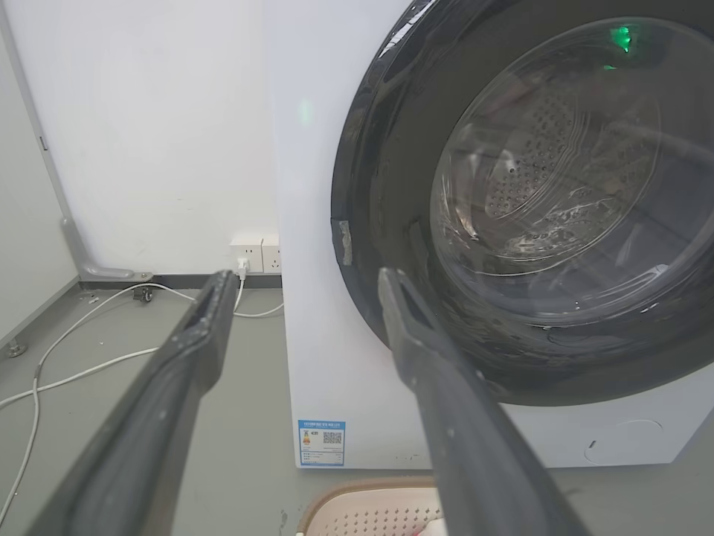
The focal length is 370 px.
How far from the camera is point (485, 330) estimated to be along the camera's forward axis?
43.5 cm

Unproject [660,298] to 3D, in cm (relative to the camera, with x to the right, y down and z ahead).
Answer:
(33.3, 3.3, 42.8)

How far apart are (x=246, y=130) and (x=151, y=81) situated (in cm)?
25.1

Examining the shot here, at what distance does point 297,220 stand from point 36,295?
94.2 cm

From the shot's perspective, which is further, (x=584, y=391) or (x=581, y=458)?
(x=581, y=458)

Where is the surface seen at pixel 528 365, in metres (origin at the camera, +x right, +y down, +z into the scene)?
(0.198, 0.113, 0.449)

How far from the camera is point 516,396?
0.463m

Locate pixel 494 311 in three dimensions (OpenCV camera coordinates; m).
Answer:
(0.157, 0.050, 0.440)

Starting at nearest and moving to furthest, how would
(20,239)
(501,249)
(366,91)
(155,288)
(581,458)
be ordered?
1. (366,91)
2. (501,249)
3. (581,458)
4. (20,239)
5. (155,288)

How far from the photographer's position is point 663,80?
0.351 meters

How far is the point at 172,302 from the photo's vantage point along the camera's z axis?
1079 mm

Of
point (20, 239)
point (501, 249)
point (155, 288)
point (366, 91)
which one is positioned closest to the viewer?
point (366, 91)

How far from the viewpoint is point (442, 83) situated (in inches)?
12.04

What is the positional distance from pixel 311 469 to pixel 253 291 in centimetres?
63.2

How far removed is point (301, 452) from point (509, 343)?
14.32 inches

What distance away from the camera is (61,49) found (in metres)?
0.748

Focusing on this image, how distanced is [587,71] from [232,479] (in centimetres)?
74.4

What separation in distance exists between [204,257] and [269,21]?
0.918 meters

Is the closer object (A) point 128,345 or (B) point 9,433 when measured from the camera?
(B) point 9,433

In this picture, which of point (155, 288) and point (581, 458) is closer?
point (581, 458)

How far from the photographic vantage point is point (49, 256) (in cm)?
91.2

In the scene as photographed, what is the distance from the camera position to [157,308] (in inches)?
41.33

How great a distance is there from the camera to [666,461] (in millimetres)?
635
